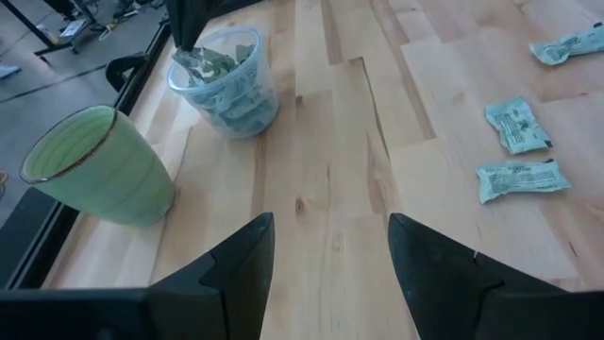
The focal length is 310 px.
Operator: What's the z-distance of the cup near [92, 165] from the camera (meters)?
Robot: 0.234 m
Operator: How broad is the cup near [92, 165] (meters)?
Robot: 0.083 m
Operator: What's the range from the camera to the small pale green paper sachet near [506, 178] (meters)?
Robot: 0.220 m
